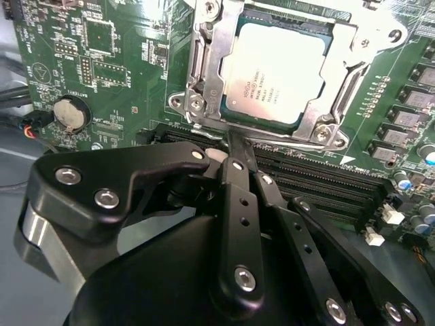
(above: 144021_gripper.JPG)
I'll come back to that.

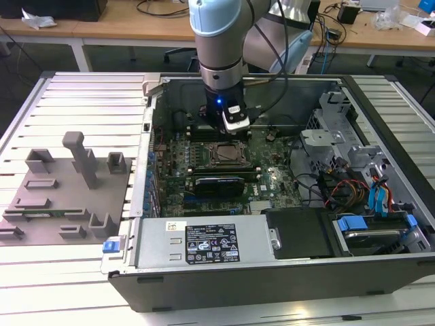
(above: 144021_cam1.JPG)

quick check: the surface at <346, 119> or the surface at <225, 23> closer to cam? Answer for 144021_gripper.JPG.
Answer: the surface at <225, 23>
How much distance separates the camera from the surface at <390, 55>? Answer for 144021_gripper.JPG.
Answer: ~12.3 cm
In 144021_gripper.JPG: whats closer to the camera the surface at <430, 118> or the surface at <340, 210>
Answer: the surface at <430, 118>
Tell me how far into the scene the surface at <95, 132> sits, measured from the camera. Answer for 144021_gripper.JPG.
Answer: ~17.9 cm
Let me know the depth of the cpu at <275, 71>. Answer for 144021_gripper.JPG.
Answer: ~12.9 cm
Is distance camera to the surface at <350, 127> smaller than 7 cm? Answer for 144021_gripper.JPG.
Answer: no
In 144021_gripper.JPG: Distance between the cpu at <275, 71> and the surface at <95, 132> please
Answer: ~12.3 cm
